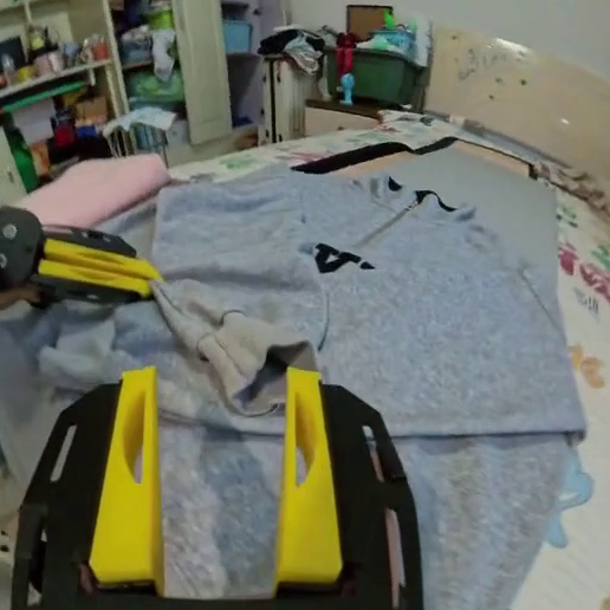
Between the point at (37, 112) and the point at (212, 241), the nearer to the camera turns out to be the point at (212, 241).
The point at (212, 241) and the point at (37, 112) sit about 2.46 m from each other.
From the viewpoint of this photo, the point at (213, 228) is 0.44 m away.
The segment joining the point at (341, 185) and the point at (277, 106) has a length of 1.97 m.
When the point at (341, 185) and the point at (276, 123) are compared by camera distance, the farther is the point at (276, 123).
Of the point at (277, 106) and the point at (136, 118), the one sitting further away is the point at (277, 106).
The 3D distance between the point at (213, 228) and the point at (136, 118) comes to 1.78 m.
